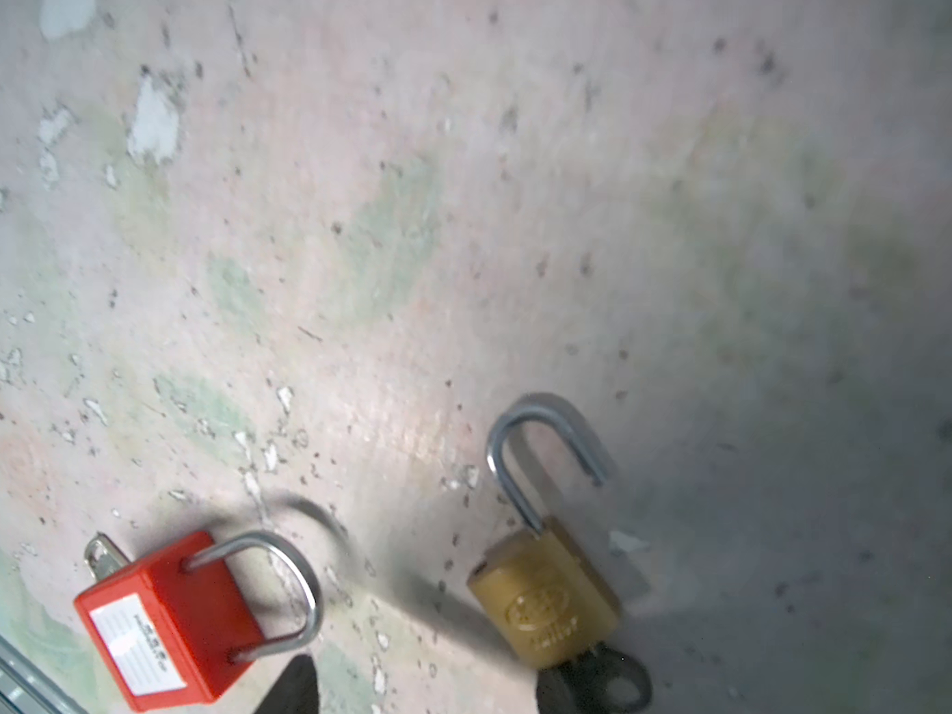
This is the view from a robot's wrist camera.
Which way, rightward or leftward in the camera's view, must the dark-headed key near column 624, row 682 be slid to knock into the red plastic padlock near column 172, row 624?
leftward
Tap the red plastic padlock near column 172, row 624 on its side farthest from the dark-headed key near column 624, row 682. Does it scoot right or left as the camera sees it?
right
